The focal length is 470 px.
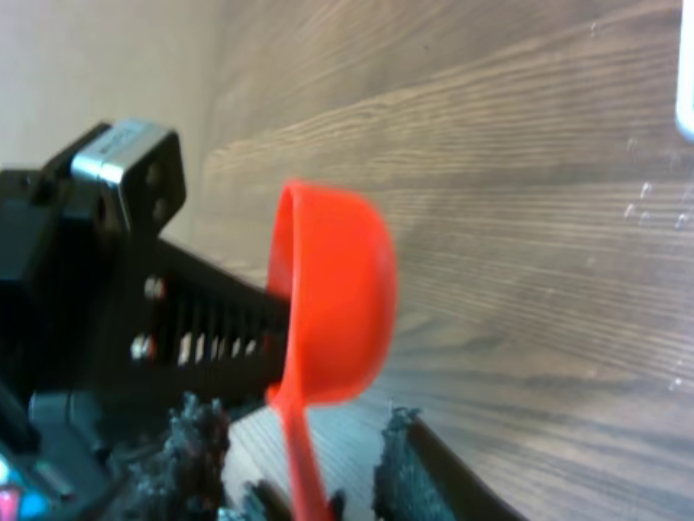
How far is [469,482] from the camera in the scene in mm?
65

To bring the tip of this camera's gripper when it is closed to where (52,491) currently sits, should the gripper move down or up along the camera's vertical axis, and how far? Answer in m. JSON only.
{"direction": "down", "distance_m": 0.037}

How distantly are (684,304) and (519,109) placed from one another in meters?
0.131

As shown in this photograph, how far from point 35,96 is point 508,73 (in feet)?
2.038

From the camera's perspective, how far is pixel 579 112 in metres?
0.238

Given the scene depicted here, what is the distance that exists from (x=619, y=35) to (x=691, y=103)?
0.201 feet

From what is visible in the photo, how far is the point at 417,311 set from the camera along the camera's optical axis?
0.314 metres

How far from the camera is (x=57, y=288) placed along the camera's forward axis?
118mm

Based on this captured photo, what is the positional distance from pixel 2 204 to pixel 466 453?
0.820 ft

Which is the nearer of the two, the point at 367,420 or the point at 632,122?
the point at 632,122

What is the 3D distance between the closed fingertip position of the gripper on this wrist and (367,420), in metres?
0.260

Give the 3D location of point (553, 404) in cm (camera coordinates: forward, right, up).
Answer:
(23.1, 9.7, -6.8)

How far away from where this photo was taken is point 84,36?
2.116 feet

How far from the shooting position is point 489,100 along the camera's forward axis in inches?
11.26

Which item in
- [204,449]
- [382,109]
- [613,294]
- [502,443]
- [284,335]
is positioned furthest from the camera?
[382,109]

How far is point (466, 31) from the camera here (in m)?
0.309

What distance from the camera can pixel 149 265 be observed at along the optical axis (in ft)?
0.466

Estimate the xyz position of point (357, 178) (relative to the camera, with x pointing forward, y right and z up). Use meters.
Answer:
(0.391, 0.008, 0.068)

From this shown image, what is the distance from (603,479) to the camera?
0.208 meters

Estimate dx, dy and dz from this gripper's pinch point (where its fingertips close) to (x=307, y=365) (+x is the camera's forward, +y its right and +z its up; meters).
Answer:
(0.020, -0.002, 0.009)

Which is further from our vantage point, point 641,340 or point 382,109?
point 382,109

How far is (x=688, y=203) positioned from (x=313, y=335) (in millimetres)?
171

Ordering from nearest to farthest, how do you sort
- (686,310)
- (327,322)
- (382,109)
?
1. (327,322)
2. (686,310)
3. (382,109)

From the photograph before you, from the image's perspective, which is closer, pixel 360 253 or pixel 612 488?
pixel 360 253

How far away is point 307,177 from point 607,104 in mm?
287

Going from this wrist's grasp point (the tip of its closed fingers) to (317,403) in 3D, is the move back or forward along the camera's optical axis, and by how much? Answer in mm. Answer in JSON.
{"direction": "forward", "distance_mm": 28}

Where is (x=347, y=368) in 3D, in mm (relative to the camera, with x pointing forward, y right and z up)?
(120, 0, -27)
